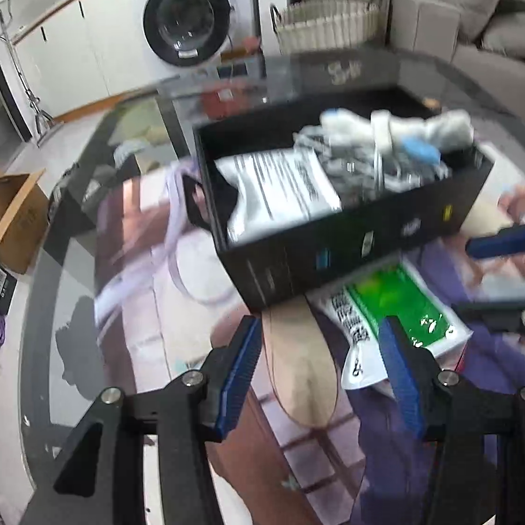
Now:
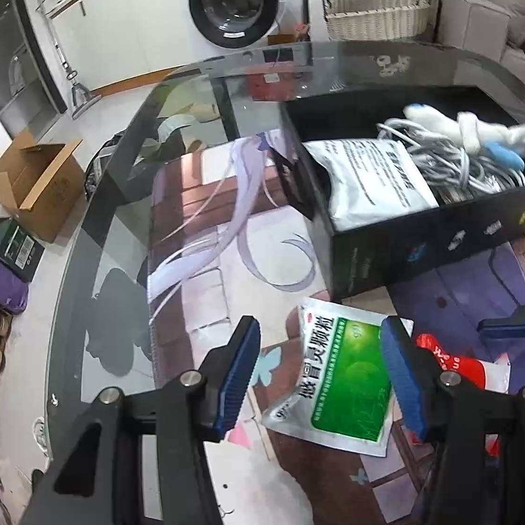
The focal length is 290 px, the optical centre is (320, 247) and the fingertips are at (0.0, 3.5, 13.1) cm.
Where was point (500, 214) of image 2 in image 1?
[417, 211]
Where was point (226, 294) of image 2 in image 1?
[159, 312]
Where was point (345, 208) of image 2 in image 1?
[242, 224]
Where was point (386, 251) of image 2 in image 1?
[284, 262]
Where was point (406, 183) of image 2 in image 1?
[310, 191]
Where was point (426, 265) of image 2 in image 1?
[338, 271]
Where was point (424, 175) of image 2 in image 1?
[335, 180]
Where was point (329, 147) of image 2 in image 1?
[238, 163]
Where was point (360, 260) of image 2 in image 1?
[260, 273]
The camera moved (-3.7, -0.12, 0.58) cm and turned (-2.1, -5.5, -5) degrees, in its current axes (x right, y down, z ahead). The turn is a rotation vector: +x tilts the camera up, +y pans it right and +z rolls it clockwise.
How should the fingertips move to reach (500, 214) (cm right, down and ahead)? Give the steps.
In image 1: (417, 211)
Lens distortion: too large to triangulate
Estimated depth ≈ 15.0 cm
Right of the camera ≈ 10.9 cm
Down from the camera ≈ -2.0 cm
From the fingertips = (right, down, depth) - fingertips = (10.9, -2.0, 15.0) - (0.0, 3.5, 13.1) = (10.9, -5.5, 1.9) cm
Between the fingers? no
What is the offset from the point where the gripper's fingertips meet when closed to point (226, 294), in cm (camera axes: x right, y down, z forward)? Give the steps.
In image 1: (159, 312)
Lens distortion: too large to triangulate
Estimated depth ≈ 18.4 cm
Right of the camera ≈ -6.2 cm
Down from the camera ≈ 3.1 cm
From the fingertips = (right, down, depth) - fingertips = (-6.2, 3.1, 18.4) - (0.0, 3.5, 13.1) = (-6.2, -0.4, 5.3) cm
Between the fingers? no
